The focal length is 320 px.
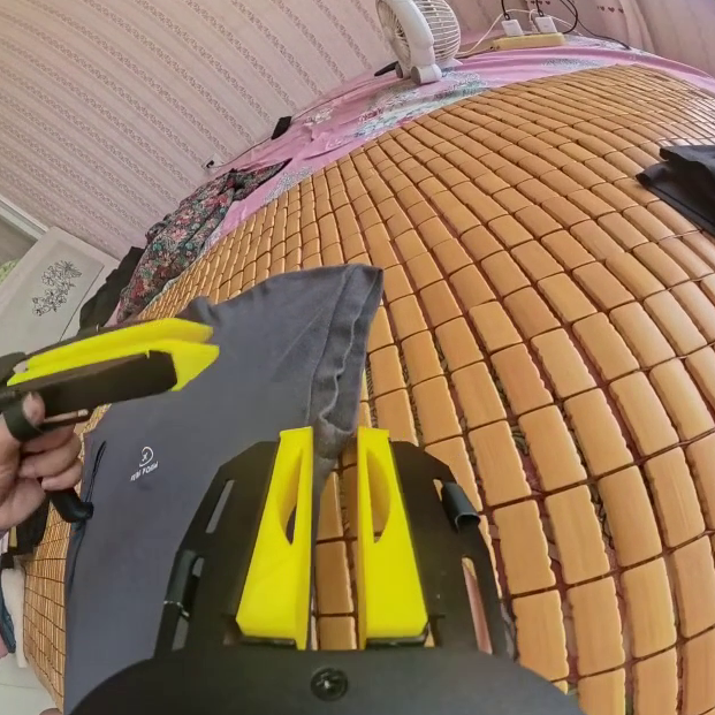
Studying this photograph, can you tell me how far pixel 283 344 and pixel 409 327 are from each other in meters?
0.101

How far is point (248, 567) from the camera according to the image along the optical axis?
58 mm

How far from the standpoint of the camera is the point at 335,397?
18.7 cm

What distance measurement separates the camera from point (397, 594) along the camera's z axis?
55 mm

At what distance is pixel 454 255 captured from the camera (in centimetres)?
22.2

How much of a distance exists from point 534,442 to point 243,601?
0.127m

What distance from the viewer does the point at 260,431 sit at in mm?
210

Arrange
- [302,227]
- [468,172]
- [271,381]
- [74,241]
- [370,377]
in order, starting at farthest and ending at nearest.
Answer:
[74,241]
[302,227]
[468,172]
[271,381]
[370,377]

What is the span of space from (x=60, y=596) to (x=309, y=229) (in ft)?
2.052

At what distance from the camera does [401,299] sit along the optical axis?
22.2 cm

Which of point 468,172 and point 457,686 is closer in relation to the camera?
point 457,686

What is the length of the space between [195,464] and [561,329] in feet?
0.888

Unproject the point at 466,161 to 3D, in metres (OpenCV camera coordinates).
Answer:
(0.109, -0.197, 0.290)

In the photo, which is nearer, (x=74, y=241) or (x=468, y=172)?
(x=468, y=172)

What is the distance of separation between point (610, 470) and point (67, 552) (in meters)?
0.596

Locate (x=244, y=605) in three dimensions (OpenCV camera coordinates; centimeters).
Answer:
(-2.3, 4.9, 5.0)

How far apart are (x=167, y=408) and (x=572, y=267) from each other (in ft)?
1.231

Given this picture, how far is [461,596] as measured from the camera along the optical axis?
54mm

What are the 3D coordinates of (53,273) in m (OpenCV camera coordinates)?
(-1.410, -0.497, 1.114)

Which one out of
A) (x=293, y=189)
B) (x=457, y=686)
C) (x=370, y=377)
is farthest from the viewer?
(x=293, y=189)

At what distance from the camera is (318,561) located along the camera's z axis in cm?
13.8

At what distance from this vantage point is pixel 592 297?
151 millimetres
